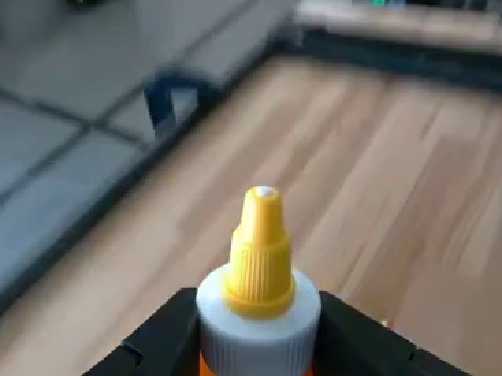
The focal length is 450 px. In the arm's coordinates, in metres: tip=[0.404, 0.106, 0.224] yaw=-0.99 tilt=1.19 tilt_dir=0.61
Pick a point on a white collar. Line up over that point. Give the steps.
White collar: at (253, 346)
Spot straight below the gripper: (263, 315)
Gap right in the picture: about -0.003 m
Gap up in the picture: about -0.019 m
Picture right, in the arm's axes = (cos(yaw), sin(yaw)) = (cos(-0.99), sin(-0.99)) = (0.549, -0.836)
Picture up, in the arm's axes = (-sin(yaw), cos(yaw)) = (0.836, 0.549)
Move = gap right * picture right + gap up * picture up = -0.003 * (0.549, -0.836) + (-0.019) * (0.836, 0.549) = (-0.018, -0.008) m
New position = tip + move = (0.404, 0.106) + (-0.018, -0.008) = (0.386, 0.098) m
Distance to move = sqrt((-0.018)^2 + (-0.008)^2) = 0.01970 m
Lined up before the move (within 0.02 m)? 0.01970 < 0.02, so yes
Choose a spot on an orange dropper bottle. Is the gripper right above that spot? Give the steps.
Orange dropper bottle: at (256, 316)
Spot straight below the gripper: (263, 315)
Gap right in the picture: about -0.002 m
Gap up in the picture: about -0.014 m
Picture right, in the arm's axes = (cos(yaw), sin(yaw)) = (cos(-0.99), sin(-0.99)) = (0.549, -0.836)
Picture up, in the arm's axes = (-sin(yaw), cos(yaw)) = (0.836, 0.549)
Move = gap right * picture right + gap up * picture up = -0.002 * (0.549, -0.836) + (-0.014) * (0.836, 0.549) = (-0.013, -0.006) m
New position = tip + move = (0.404, 0.106) + (-0.013, -0.006) = (0.391, 0.100) m
Distance to move = sqrt((-0.013)^2 + (-0.006)^2) = 0.014 m
Lined up (within 0.02 m)? 0.014 < 0.02, so yes
